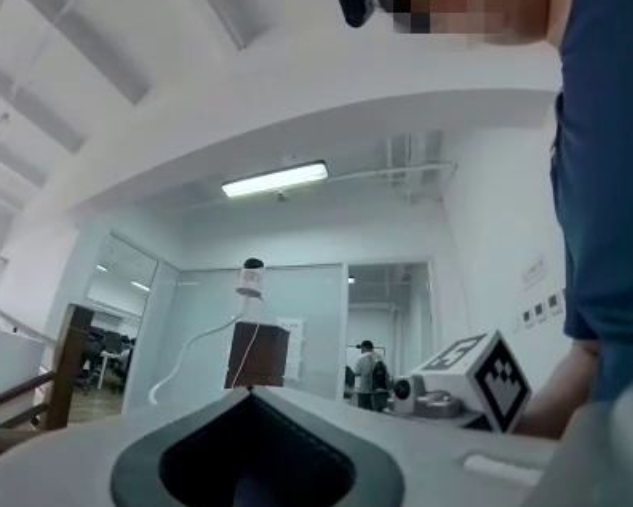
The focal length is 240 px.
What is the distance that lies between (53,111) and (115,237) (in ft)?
6.920

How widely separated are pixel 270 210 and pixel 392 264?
1827mm

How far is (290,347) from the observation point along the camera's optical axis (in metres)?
2.544

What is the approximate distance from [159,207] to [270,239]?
174.5cm

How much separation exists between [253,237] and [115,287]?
261.2cm

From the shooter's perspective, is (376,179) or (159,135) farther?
(376,179)

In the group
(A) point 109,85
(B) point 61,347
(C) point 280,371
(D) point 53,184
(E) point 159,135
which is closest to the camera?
(C) point 280,371

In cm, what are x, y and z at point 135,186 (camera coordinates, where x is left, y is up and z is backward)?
(121.0, 49.2, -133.1)

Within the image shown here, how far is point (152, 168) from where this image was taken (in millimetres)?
1223

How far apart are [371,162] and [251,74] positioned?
6.402ft

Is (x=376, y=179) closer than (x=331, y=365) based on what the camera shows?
No

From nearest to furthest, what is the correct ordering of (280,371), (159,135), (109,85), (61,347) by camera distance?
1. (280,371)
2. (61,347)
3. (159,135)
4. (109,85)

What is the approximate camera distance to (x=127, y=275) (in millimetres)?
3115

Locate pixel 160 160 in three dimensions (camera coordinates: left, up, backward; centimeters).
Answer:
(90.8, 58.6, -121.6)

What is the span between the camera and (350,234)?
301.8 centimetres

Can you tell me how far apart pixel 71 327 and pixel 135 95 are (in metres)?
2.611

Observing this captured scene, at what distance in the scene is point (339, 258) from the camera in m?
2.904

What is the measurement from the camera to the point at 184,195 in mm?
3459

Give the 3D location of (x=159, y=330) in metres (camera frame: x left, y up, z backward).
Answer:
(2.225, -1.110, -2.872)

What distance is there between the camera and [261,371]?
2.076ft

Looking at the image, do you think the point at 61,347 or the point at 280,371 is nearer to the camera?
the point at 280,371

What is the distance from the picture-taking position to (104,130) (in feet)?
7.449

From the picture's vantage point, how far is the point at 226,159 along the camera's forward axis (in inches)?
47.91
